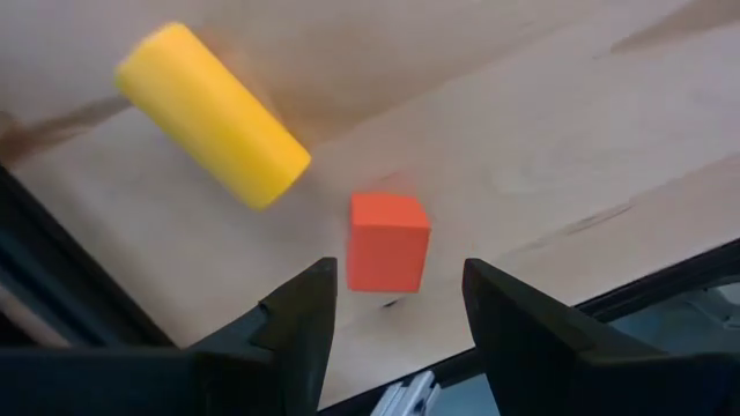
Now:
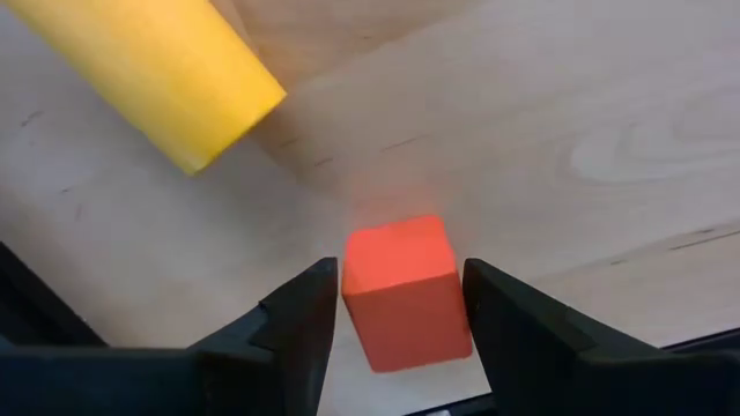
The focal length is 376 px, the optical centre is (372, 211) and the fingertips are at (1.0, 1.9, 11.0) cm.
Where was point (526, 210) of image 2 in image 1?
[471, 213]
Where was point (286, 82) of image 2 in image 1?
[309, 149]
